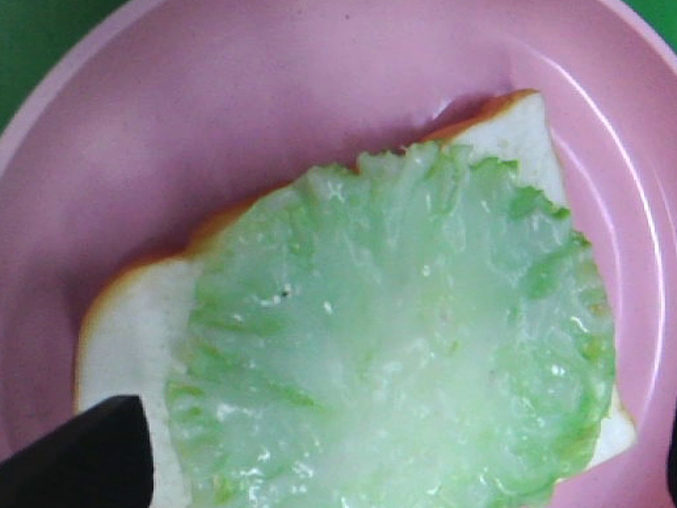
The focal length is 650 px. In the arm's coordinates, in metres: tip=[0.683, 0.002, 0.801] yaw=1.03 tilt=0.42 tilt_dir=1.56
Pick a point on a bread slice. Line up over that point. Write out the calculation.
Bread slice: at (134, 322)
Spot straight below the gripper: (354, 377)
Offset right in the image: about -0.046 m
Offset up in the image: about 0.015 m
Image right, in the arm's axes = (cos(yaw), sin(yaw)) = (cos(1.03), sin(1.03)) = (0.515, 0.857)
Image up, in the arm's axes = (-sin(yaw), cos(yaw)) = (-0.857, 0.515)
Move = offset right * image right + offset up * image up = -0.046 * (0.515, 0.857) + 0.015 * (-0.857, 0.515) = (-0.037, -0.032) m
Goal = tip + move = (0.683, 0.002) + (-0.037, -0.032) = (0.646, -0.030) m
Length of the move = sqrt((-0.037)^2 + (-0.032)^2) = 0.049 m
Lined up before moving (within 0.02 m)? 0.049 >= 0.02, so no
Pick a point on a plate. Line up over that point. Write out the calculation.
Plate: at (210, 91)
Spot straight below the gripper: (354, 377)
Offset right in the image: about -0.029 m
Offset up in the image: about 0.066 m
Image right, in the arm's axes = (cos(yaw), sin(yaw)) = (cos(1.03), sin(1.03)) = (0.515, 0.857)
Image up, in the arm's axes = (-sin(yaw), cos(yaw)) = (-0.857, 0.515)
Move = offset right * image right + offset up * image up = -0.029 * (0.515, 0.857) + 0.066 * (-0.857, 0.515) = (-0.071, 0.009) m
Goal = tip + move = (0.683, 0.002) + (-0.071, 0.009) = (0.612, 0.011) m
Length of the move = sqrt((-0.071)^2 + 0.009^2) = 0.072 m
Lined up before moving (within 0.02 m)? 0.072 >= 0.02, so no
